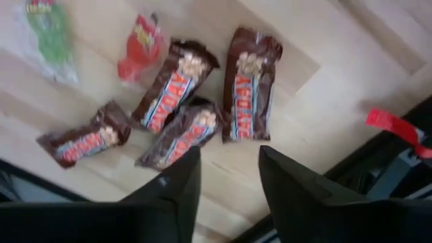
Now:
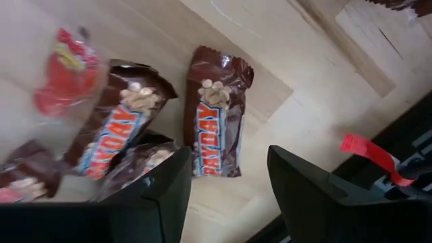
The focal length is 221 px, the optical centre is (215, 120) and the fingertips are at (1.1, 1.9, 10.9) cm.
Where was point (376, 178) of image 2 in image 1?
[399, 151]
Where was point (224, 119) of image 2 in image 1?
[256, 86]
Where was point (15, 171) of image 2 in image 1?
[101, 121]
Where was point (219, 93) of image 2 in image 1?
[253, 64]
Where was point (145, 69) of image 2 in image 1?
[195, 44]
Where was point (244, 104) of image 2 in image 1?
[274, 74]
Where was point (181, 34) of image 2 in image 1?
[225, 17]
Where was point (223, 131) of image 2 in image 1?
[256, 97]
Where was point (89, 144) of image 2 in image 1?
[153, 102]
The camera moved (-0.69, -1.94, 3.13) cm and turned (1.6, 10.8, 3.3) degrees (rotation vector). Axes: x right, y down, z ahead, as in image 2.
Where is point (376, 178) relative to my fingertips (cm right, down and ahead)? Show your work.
Match in image 1: (399, 151)
Lens distortion: small
Without the rotation = (399, 151) rotated by (-1.6, -10.8, -3.3) degrees = (339, 145)
Shift in x = 339 - 376 = -37 px
Pixels from centre = 339 - 215 = 124 px
Depth = (focal length * move right - pixels from centre * move ahead) / shift = (221 * (-0.69) - 124 * 3.13) / (-37) = (-152.49 - 388.12) / (-37) = -540.61 / (-37) = 14.6 cm
Right of the camera: about 10.9 cm
Down from the camera: about 3.9 cm
Offset = (right, down, depth) - fingertips = (10.9, 3.9, 14.6) - (1.1, 1.9, 10.9) = (9.8, 2.0, 3.7) cm
Would the fingertips close on that exact spot? no
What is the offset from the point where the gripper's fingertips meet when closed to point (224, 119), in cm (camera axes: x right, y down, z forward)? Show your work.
Match in image 1: (256, 86)
Lens distortion: small
Without the rotation = (256, 86) rotated by (-1.6, -10.8, -3.3) degrees = (212, 92)
Shift in y = 92 - 119 = -27 px
Pixels from centre = 92 - 120 = -28 px
Depth = (focal length * move down - pixels from centre * move ahead) / shift = (221 * (-1.94) - (-28) * 3.13) / (-27) = (-428.74 - (-87.64)) / (-27) = -341.1 / (-27) = 12.6 cm
Right of the camera = (x - centre x) * depth / focal length = (224 - 215) * 12.6 / 221 = 0.5 cm
Down from the camera = (y - centre y) * depth / focal length = (119 - 120) * 12.6 / 221 = -0.1 cm
Offset = (right, down, depth) - fingertips = (0.5, -0.1, 12.6) - (1.1, 1.9, 10.9) = (-0.6, -2.0, 1.7) cm
Would the fingertips close on that exact spot? no
